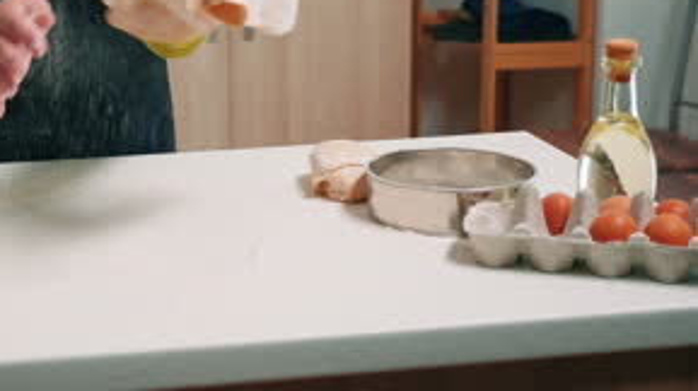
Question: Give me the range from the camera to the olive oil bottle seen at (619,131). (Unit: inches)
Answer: 95.3 inches

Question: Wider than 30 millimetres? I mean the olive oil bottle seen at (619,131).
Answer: yes

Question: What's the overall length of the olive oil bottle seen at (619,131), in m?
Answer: 0.182 metres

